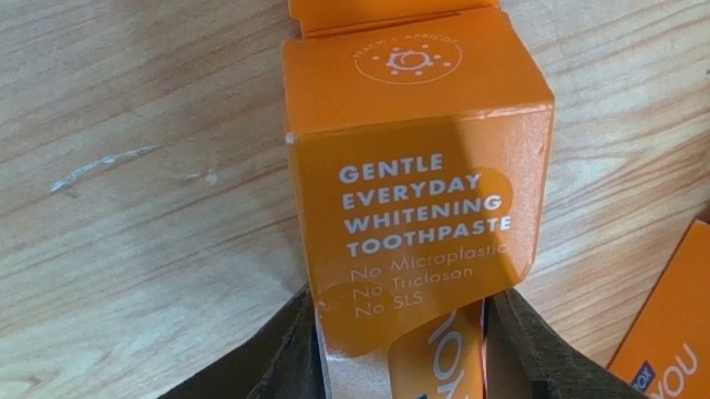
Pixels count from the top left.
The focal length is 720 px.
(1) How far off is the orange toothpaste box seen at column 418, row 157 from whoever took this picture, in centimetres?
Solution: 9.8 centimetres, roughly.
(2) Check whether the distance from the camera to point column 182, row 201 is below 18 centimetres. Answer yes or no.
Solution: yes
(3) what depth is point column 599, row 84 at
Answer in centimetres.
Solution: 13.4 centimetres, roughly.
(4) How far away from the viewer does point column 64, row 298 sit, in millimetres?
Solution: Roughly 142 millimetres.
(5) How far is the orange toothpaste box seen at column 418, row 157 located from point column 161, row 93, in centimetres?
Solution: Somewhere around 4.8 centimetres.
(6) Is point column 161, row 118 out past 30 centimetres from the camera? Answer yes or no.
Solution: no
